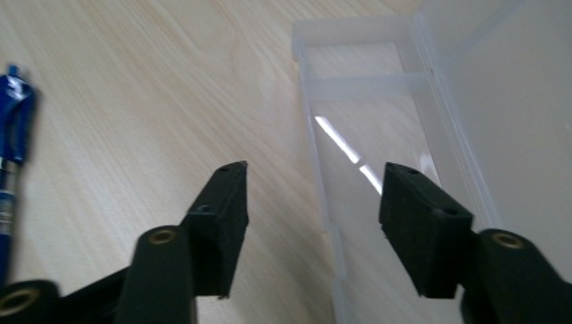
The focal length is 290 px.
Operator: Work out how far the point at (453, 135) is from the camera's viewpoint. Give it in centimetres. Answer in JSON.
Robot: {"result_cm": 16.9}
Operator: Depth of the point at (398, 305) from the viewer? Give it in centimetres. Answer in JSON.
Robot: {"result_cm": 13.6}
Operator: For this image, is the point at (61, 249) less than 21 cm away from the camera? Answer in JSON.
Robot: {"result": true}
Operator: Tell me the distance from the camera to the point at (219, 208). Give it in centimetres. Answer in JSON.
Robot: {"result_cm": 7.2}
Operator: Which is farther from the spot the photo was taken from, the point at (389, 173) or the point at (192, 177)? Answer in JSON.
Robot: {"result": "point at (192, 177)"}
